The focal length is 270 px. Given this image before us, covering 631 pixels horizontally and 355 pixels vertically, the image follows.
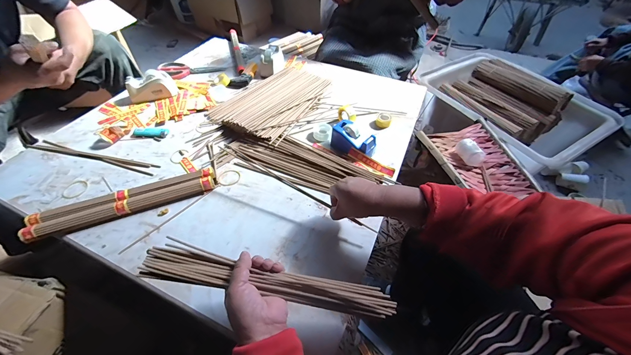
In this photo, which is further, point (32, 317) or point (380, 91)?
point (380, 91)

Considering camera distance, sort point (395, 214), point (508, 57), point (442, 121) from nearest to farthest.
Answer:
point (395, 214) → point (442, 121) → point (508, 57)

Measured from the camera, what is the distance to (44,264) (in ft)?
2.46

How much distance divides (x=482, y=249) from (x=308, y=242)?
26.4 cm

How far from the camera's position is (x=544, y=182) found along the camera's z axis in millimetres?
1125

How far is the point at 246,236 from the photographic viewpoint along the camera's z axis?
482 millimetres

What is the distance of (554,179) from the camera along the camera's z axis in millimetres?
1116

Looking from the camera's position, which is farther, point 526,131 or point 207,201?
point 526,131

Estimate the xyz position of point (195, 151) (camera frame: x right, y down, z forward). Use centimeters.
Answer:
(-27.6, -6.0, 61.8)

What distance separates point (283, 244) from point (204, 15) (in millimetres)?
1982

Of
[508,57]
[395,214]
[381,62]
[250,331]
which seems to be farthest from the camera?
[508,57]

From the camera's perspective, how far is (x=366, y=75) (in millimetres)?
838

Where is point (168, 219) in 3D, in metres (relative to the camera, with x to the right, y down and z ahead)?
(-0.274, 0.078, 0.500)

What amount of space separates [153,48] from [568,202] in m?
2.24

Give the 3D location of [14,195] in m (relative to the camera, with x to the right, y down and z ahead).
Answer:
(-0.600, 0.036, 0.533)

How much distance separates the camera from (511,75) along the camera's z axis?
3.317 feet

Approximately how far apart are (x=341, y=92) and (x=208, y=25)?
5.469 feet

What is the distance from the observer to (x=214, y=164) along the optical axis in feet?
1.93

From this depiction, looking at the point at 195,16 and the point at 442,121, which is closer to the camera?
the point at 442,121

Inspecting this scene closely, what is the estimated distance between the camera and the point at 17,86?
0.55 m

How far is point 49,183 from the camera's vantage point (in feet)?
1.80

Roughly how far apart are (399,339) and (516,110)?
852 millimetres

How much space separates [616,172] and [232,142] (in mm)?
1577
